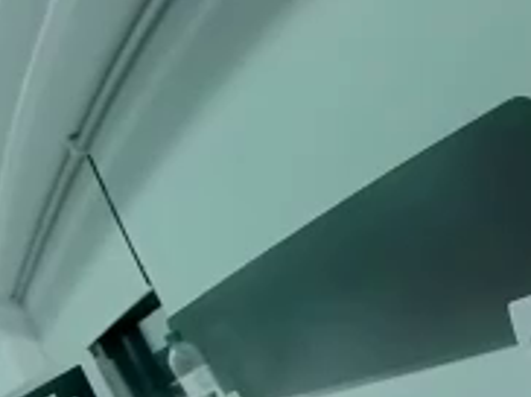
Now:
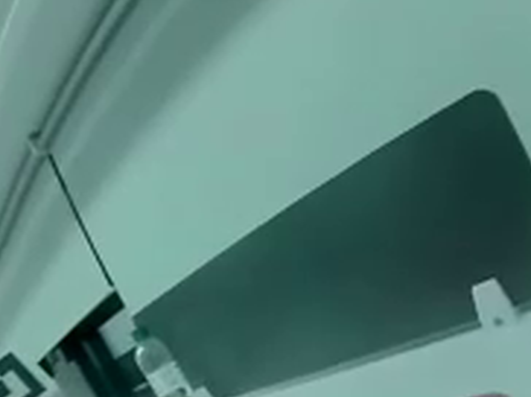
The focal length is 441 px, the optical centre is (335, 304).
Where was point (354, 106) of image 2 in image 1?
[390, 109]
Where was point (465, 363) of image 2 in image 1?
[498, 386]
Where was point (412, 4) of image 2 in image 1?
[450, 3]
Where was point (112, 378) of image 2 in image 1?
[150, 373]
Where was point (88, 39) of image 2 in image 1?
[125, 41]
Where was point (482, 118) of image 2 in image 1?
[522, 126]
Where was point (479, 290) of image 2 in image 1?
[516, 307]
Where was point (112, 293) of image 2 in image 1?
[150, 292]
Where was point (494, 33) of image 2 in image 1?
out of view
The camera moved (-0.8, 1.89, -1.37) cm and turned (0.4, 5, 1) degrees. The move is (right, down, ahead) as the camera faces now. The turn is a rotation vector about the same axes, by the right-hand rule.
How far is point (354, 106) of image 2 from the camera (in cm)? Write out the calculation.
Same point in image 1: (390, 109)
Lens distortion: too large to triangulate
Estimated depth ~ 78.0 cm
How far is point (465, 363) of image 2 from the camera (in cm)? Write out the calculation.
Same point in image 1: (498, 386)
Lens distortion: too large to triangulate
Estimated depth ~ 45.9 cm
